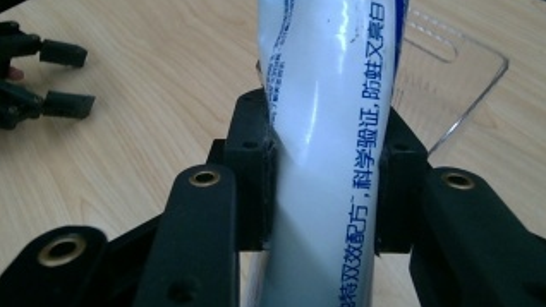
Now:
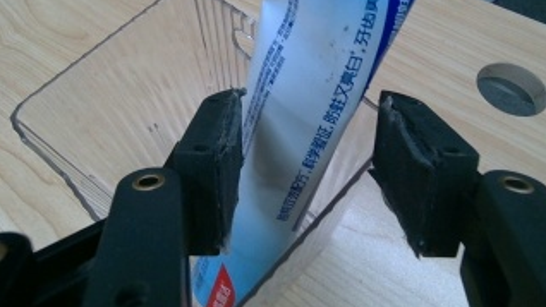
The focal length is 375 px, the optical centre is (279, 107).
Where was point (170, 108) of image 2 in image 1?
hidden
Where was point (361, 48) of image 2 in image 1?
moved
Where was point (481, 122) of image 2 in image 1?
out of view
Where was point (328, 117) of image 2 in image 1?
moved
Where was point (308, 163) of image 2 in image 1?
moved
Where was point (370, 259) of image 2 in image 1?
hidden
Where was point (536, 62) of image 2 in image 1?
out of view
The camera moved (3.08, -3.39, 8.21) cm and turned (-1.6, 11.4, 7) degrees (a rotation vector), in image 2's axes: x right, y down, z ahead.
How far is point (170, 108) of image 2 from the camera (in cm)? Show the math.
Same point in image 1: hidden, so can't triangulate
Depth ≈ 19.8 cm
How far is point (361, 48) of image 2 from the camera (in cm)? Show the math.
Same point in image 1: it moved, so can't triangulate
Depth ≈ 8.1 cm
